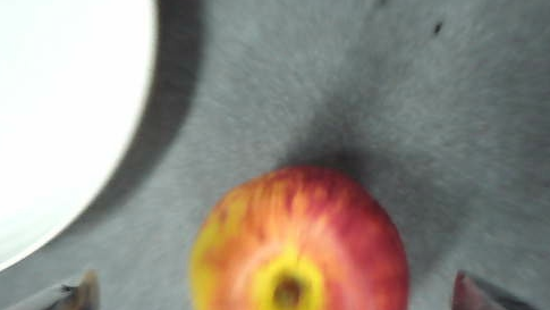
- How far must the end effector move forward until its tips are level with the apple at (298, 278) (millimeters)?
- 14 mm
